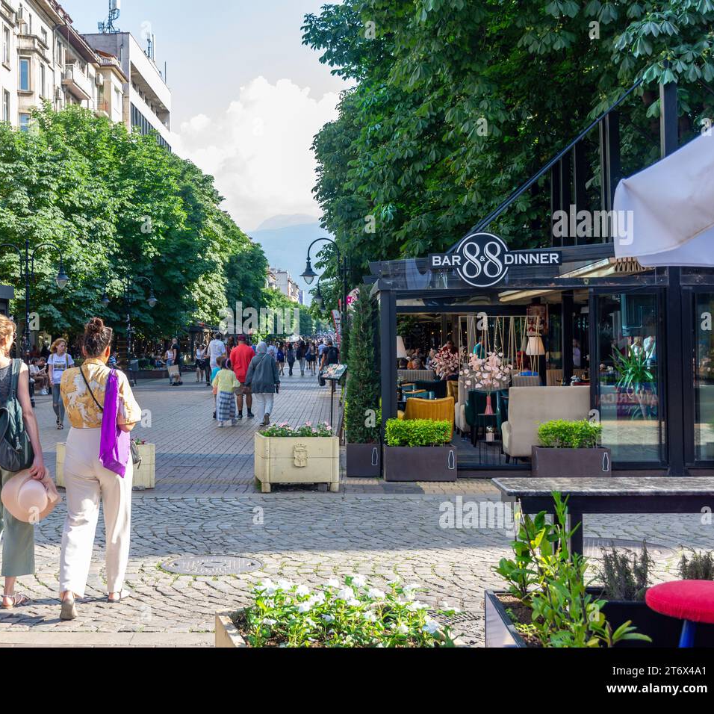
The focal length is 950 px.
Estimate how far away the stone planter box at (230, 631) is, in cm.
385.5
